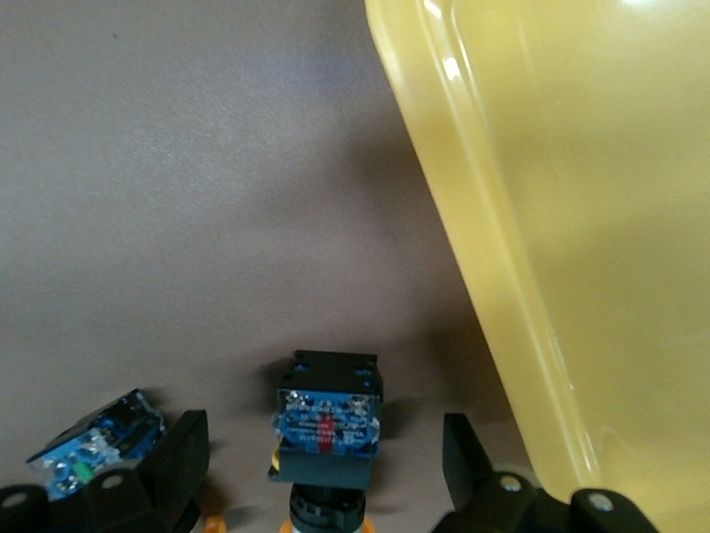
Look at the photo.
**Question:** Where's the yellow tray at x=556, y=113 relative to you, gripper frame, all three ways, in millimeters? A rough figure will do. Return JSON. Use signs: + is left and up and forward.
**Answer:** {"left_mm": -75, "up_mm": 112, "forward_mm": -14}

